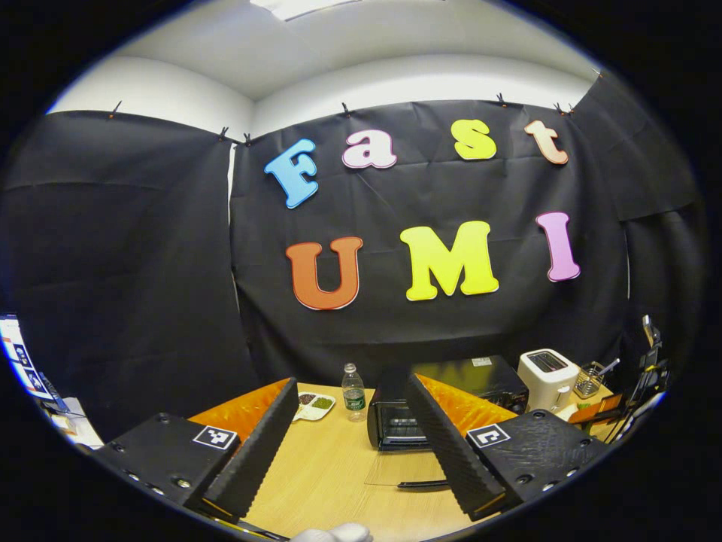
Estimate the camera's range to the divided plate at (315, 405). In inches, please.
Answer:
Roughly 24.7 inches.
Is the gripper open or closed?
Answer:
open
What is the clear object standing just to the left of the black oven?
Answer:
a plastic bottle
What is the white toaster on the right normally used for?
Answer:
It is used for browning slices of bread.
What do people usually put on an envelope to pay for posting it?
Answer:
a postage stamp
Camera-to-spot at pixel (447, 228) range (inches)?
Answer:
Roughly 32.6 inches.
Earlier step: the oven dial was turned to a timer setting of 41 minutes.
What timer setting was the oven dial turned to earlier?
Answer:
The oven dial was turned to 41 minutes.
Depth estimate for the spot at pixel (268, 396), please. In inches, please.
Answer:
Roughly 4.2 inches.
Depth reading at the spot at pixel (325, 429) (inches)?
Answer:
Roughly 20.6 inches.
